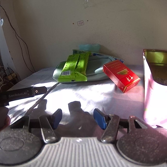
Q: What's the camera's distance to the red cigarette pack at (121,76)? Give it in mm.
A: It's about 211 millimetres away.
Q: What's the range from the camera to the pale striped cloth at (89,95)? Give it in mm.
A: 235 millimetres, roughly.
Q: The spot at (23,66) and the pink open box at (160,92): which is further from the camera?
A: The spot at (23,66) is further away.
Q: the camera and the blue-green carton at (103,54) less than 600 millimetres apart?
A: Yes.
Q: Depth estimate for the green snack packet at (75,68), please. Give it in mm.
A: It's about 282 millimetres away.
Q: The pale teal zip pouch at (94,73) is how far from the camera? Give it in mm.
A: It's 279 millimetres away.
